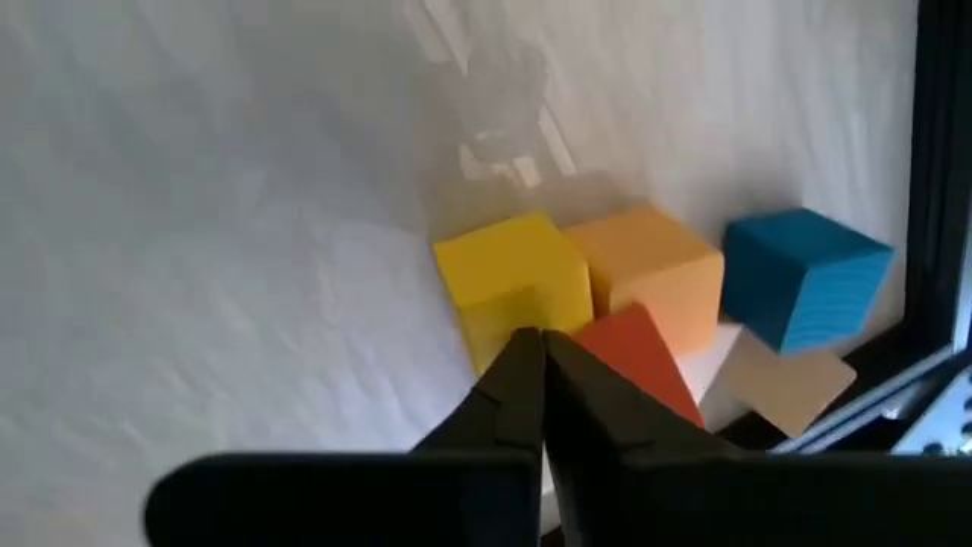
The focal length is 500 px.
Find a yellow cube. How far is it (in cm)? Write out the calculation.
Pixel: (512, 286)
Edge pixels: (456, 309), (586, 264)
Span in the image = √((586 - 456)² + (309 - 264)²) = 138 px
Actual span ≈ 3.2 cm
Depth = focal length · actual span / span in the image = 500 · 3.2 / 138 = 11.6 cm
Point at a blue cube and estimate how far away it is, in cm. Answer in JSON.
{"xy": [804, 281], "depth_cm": 13.0}
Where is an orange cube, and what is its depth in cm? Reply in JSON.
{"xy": [653, 281], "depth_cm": 12.1}
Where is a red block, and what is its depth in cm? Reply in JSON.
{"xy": [646, 360], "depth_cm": 11.5}
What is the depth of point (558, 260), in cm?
11.7
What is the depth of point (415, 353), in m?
0.155
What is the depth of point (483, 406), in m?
0.070
